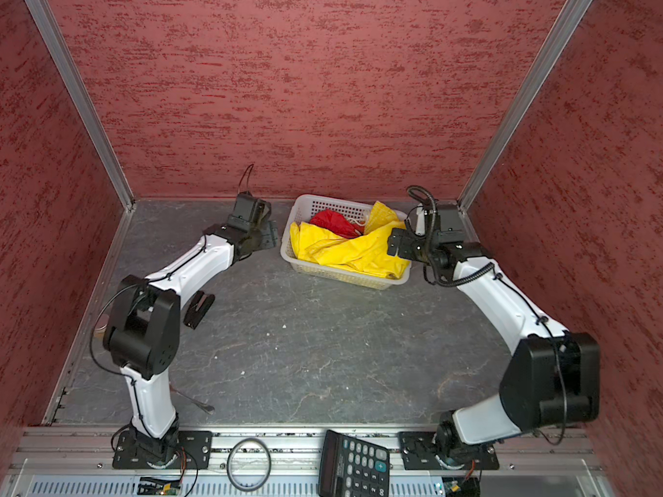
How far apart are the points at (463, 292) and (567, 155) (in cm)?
51.7
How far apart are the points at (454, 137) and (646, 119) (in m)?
0.453
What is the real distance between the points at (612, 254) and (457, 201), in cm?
58.3
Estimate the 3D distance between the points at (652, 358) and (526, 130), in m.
0.619
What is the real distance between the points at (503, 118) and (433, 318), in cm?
61.9
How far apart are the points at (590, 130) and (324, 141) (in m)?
0.632
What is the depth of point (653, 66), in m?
0.652
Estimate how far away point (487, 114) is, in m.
1.021
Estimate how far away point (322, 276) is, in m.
1.021
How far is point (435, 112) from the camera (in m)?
1.012
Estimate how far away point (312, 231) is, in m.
0.991
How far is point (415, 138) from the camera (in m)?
1.078
